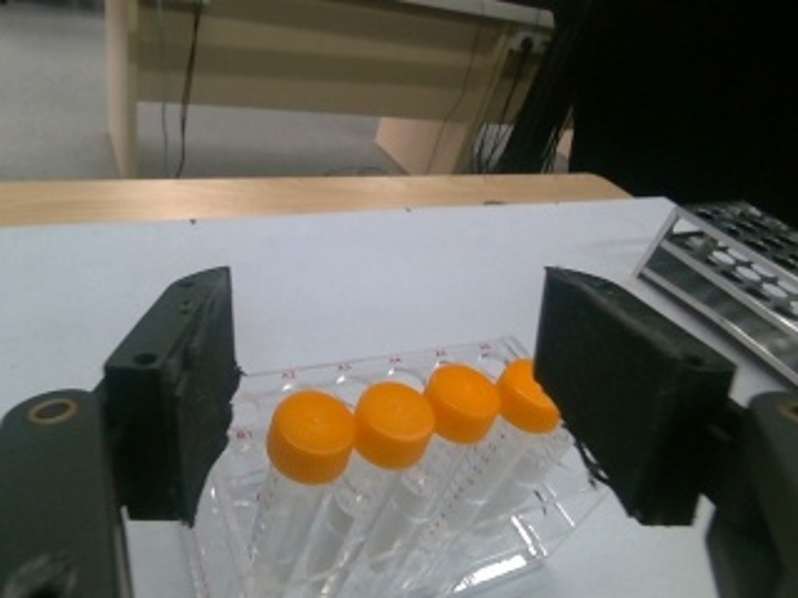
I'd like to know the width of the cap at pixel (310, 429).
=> 2.0 centimeters
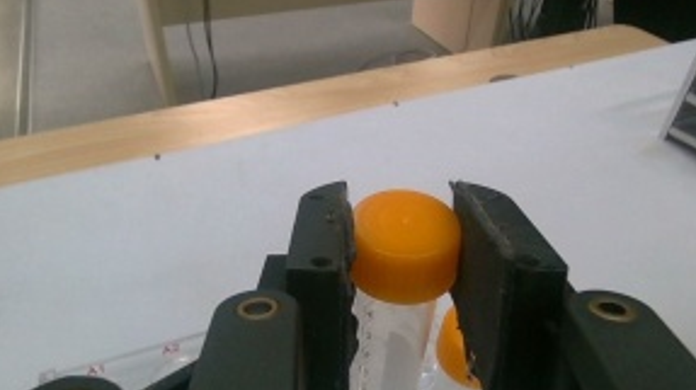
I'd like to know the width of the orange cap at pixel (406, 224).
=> 1.8 centimeters
